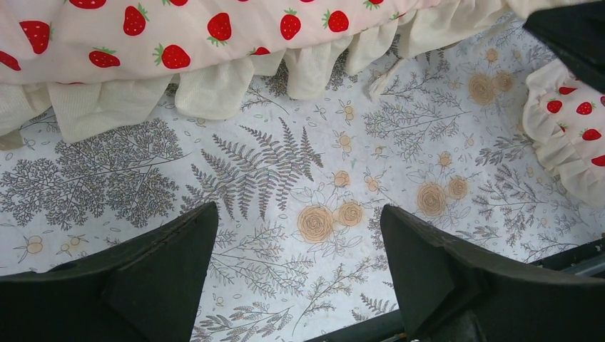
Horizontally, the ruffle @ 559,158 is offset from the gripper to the right.
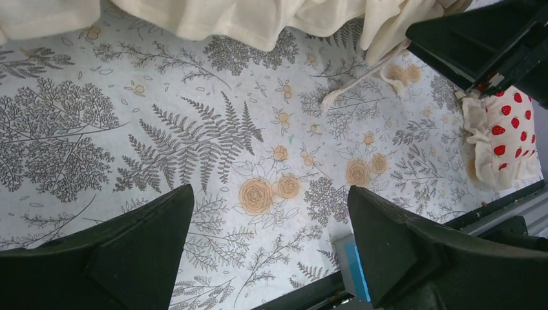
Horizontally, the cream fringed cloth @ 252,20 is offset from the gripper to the left.
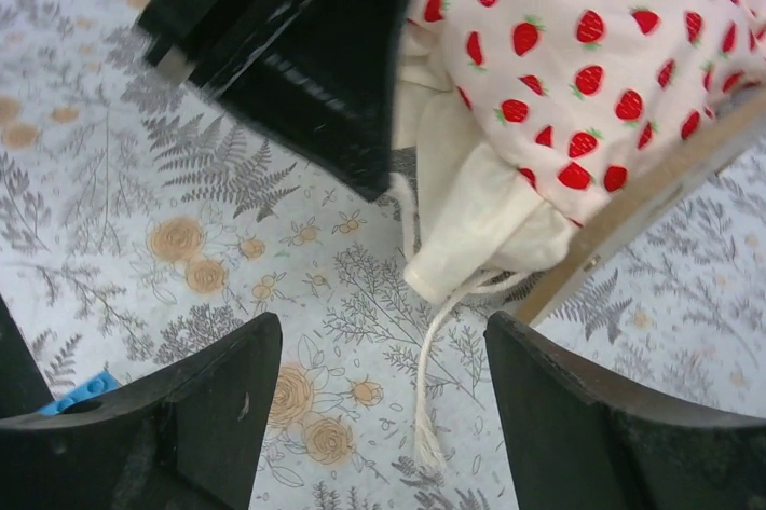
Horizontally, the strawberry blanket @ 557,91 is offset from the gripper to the right.
